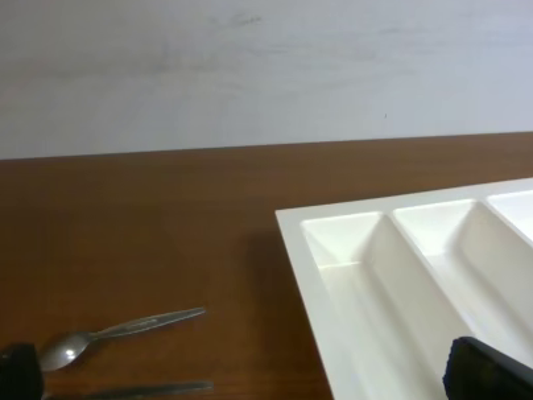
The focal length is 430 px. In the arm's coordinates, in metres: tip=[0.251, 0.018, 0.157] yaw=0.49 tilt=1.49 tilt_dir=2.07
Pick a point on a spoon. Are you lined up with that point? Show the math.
Spoon: pixel (62, 353)
Going straight down, the gripper lands: below the image
Offset right in the image ≈ -0.147 m
Offset up in the image ≈ 0.147 m
Image right, in the arm's axes = (cos(yaw), sin(yaw)) = (cos(0.49), sin(0.49)) = (0.882, 0.471)
Image up, in the arm's axes = (-sin(yaw), cos(yaw)) = (-0.471, 0.882)
Move = offset right · image right + offset up · image up = -0.147 · (0.882, 0.471) + 0.147 · (-0.471, 0.882) = (-0.199, 0.060) m
Target = tip + move = (0.251, 0.018) + (-0.199, 0.060) = (0.052, 0.078) m
Length of the move = √((-0.199)² + 0.060²) = 0.208 m
Lined up (within 0.02 m)? 0.208 ≥ 0.02, so no
